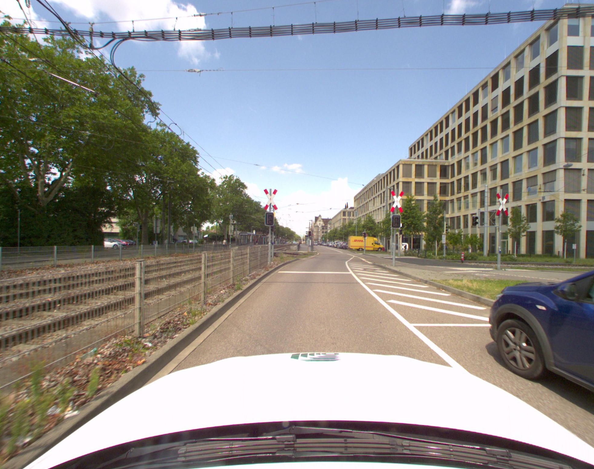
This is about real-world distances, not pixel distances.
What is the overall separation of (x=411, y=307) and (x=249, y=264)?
678 cm

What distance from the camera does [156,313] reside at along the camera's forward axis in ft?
14.8

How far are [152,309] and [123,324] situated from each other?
670mm

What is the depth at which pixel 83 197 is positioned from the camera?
102 feet

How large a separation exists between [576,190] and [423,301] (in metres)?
41.6

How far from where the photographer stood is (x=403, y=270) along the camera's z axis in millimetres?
13762

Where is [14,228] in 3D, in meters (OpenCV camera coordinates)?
(-22.31, -0.44, 24.56)

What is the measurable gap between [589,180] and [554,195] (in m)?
4.18

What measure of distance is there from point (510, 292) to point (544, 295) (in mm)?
456

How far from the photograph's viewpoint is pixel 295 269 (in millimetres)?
15375

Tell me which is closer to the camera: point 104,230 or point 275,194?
point 275,194

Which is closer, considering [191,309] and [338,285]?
[191,309]

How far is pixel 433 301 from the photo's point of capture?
7.15 metres

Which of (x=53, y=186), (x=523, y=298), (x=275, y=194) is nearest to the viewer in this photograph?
(x=523, y=298)

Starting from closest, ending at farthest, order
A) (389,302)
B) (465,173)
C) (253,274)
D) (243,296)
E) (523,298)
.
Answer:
(523,298) < (389,302) < (243,296) < (253,274) < (465,173)

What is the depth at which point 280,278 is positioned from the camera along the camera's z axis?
39.7ft

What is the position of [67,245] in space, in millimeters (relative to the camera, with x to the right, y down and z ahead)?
(-20742, 1009, 27834)

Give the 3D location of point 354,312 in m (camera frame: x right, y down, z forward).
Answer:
(1.24, 1.63, 6.15)

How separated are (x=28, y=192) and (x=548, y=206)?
54731 mm

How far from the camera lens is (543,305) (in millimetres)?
2874

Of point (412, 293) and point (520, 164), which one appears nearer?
point (412, 293)

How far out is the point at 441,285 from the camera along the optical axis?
9.34 meters

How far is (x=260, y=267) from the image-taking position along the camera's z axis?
13972mm
